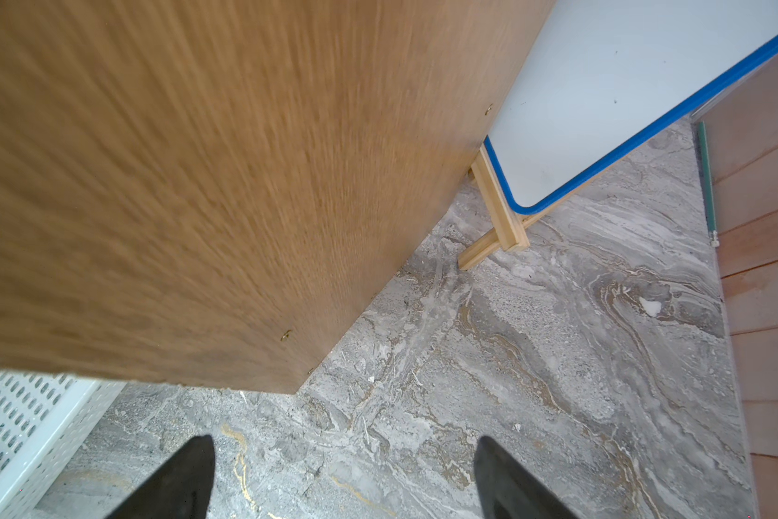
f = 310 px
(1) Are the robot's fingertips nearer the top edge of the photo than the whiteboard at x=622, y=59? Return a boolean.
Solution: False.
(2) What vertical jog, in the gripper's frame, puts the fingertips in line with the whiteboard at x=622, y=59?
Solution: The whiteboard at x=622, y=59 is 11.5 centimetres up.
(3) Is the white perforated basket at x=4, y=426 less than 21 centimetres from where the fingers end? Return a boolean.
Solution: False
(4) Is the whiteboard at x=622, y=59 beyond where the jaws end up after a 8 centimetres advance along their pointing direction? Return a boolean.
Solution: True
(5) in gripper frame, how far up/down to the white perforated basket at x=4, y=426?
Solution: It's 18.0 centimetres down.
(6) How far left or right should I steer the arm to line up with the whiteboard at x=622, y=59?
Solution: Estimate: 18.1 centimetres right.
